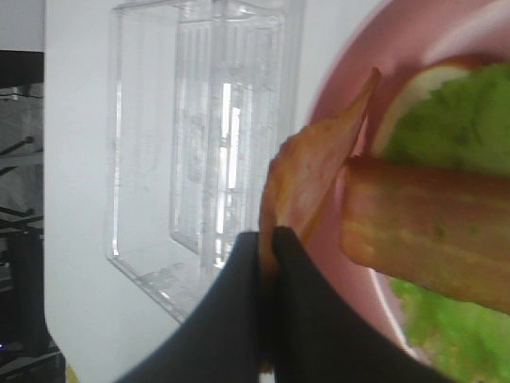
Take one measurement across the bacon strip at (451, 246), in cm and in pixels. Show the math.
Actual size ≈ 4.3 cm
Opposite edges: (444, 294), (462, 173)
Apparent size = √((462 - 444)² + (294 - 173)²) = 122 px
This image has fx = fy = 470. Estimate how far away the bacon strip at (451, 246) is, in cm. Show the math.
Depth = focal length × actual size / apparent size = 470 × 4.3 / 122 = 16.6 cm
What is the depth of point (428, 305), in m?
0.173
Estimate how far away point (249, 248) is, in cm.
10.5
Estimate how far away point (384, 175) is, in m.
0.183
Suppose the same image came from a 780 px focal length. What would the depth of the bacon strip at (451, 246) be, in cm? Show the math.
Depth = focal length × actual size / apparent size = 780 × 4.3 / 122 = 27.5 cm
